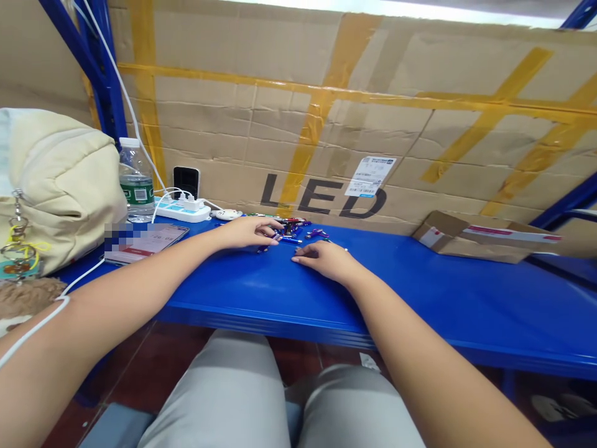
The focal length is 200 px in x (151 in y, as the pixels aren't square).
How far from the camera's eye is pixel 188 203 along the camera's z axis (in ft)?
1.405

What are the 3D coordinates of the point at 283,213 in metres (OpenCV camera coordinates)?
(-0.049, -0.040, 0.594)

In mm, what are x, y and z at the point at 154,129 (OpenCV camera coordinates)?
(-337, -298, 393)

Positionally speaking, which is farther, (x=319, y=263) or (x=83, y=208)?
(x=319, y=263)

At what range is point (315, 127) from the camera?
462 mm

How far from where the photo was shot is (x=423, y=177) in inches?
22.82

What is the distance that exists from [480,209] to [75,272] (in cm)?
91.8

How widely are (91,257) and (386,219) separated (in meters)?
0.703

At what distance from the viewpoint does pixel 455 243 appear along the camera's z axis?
59.7cm

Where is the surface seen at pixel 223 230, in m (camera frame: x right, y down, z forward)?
(-0.117, 0.014, 0.288)

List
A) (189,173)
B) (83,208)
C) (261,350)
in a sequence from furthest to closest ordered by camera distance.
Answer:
1. (189,173)
2. (261,350)
3. (83,208)

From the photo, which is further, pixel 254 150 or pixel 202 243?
pixel 254 150

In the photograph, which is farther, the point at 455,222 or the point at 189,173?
the point at 455,222

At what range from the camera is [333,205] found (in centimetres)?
60.4

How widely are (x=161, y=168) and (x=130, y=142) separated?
16.2cm

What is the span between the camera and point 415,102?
47.3cm

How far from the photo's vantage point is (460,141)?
53.1cm

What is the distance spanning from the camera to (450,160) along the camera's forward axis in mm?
560

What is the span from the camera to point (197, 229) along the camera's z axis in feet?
1.490

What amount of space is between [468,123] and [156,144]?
0.681 m

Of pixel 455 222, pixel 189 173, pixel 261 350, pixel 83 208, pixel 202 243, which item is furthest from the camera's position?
pixel 455 222

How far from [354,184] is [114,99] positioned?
60.9cm

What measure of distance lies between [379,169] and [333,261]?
36.7cm
